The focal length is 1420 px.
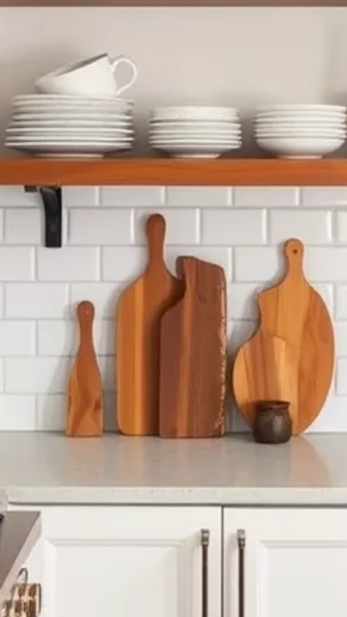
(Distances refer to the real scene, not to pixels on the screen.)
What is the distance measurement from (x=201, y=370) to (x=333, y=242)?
0.43m

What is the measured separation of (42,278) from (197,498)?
0.82 m

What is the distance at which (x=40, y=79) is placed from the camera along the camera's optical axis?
10.6ft

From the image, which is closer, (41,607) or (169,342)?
(41,607)

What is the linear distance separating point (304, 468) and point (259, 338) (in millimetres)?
449

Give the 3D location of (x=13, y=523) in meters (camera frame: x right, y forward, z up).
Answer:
(-0.29, 2.59, -0.38)

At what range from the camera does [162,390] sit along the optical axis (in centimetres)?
328

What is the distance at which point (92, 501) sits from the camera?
2.78 m

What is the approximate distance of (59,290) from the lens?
11.1ft

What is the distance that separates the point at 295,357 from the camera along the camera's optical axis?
331cm

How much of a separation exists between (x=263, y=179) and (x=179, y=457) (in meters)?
0.62

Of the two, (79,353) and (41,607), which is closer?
(41,607)

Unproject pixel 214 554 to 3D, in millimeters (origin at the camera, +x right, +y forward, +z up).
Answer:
(79, 2795, -475)

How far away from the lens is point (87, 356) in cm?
332

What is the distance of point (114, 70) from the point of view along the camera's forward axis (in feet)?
10.5

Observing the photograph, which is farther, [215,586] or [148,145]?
[148,145]

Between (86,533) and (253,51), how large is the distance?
1.22m

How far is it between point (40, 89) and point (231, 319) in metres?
0.71

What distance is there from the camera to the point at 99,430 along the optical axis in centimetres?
331

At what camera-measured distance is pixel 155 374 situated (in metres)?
3.32

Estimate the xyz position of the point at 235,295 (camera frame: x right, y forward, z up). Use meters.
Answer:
(0.15, 3.35, 0.03)
